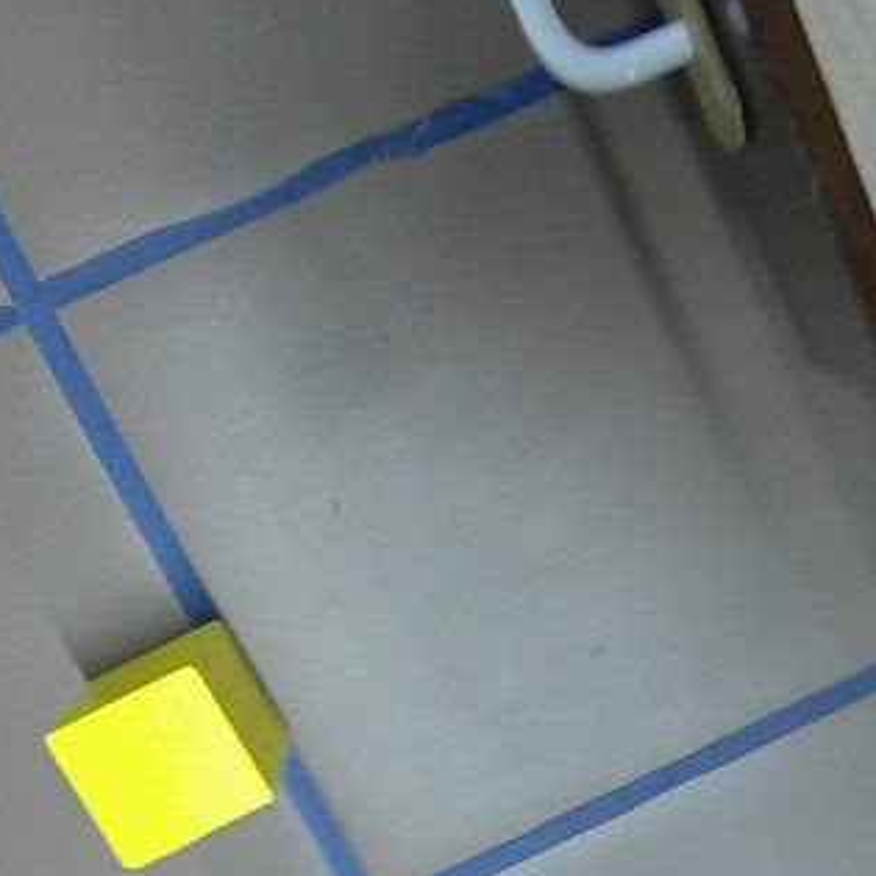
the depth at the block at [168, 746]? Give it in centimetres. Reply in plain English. From where the picture was taken, the block at [168, 746] is about 38.5 centimetres away.
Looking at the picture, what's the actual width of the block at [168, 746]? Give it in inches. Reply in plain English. The span of the block at [168, 746] from edge to edge is 2.6 inches.
